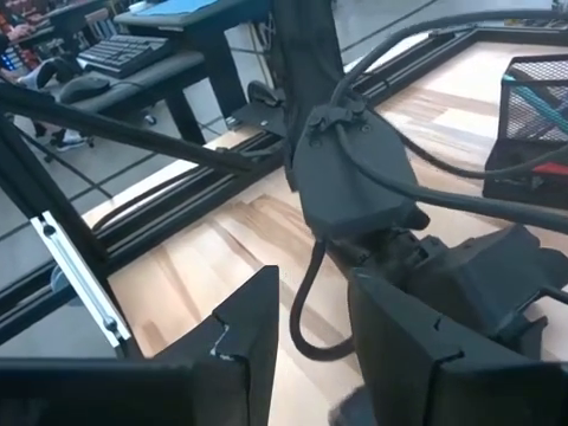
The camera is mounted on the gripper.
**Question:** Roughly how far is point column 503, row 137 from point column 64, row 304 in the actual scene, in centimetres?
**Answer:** 50.6 centimeters

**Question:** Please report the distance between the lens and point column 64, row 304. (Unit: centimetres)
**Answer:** 42.9 centimeters

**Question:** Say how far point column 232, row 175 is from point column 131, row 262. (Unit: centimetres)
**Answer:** 16.8 centimeters

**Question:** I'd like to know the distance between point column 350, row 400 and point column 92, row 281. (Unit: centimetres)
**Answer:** 28.0 centimeters

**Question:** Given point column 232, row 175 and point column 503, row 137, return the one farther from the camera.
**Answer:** point column 232, row 175

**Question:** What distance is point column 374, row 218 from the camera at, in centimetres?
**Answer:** 20.7 centimeters

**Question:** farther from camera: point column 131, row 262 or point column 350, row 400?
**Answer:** point column 131, row 262

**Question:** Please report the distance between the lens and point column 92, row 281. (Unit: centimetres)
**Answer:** 37.8 centimeters

